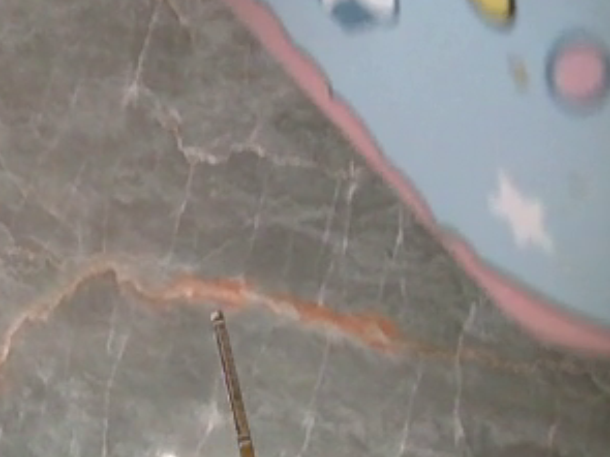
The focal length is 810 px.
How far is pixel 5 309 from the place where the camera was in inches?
7.60

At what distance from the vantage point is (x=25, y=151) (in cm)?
20.1

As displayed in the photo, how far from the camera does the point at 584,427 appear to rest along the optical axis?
13.2cm

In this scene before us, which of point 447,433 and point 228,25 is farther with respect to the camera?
point 228,25

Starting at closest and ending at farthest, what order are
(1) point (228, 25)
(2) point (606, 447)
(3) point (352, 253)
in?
1. (2) point (606, 447)
2. (3) point (352, 253)
3. (1) point (228, 25)

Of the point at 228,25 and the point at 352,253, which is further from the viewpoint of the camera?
the point at 228,25

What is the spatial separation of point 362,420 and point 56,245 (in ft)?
0.286

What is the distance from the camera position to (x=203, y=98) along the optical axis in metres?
0.180

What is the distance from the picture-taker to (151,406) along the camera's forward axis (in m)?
0.169

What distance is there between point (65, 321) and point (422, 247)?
8.6 cm

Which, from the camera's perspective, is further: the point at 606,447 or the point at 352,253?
the point at 352,253

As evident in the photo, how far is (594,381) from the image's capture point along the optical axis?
13.3 cm

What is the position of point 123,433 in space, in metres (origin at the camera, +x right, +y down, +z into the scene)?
(-0.039, 0.044, 0.170)

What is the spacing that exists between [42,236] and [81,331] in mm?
27

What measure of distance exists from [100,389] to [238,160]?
2.32 inches

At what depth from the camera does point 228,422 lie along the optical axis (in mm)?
160

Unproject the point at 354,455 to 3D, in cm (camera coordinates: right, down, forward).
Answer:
(0.9, 4.2, 14.7)

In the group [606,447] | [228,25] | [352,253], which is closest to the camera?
[606,447]

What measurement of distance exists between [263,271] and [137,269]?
3.2 cm

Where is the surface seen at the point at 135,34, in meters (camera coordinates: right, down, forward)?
(-0.041, -0.046, 0.193)

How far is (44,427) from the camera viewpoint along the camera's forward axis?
0.180m

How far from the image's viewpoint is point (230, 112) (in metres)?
0.176

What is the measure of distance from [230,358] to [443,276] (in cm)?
4.6
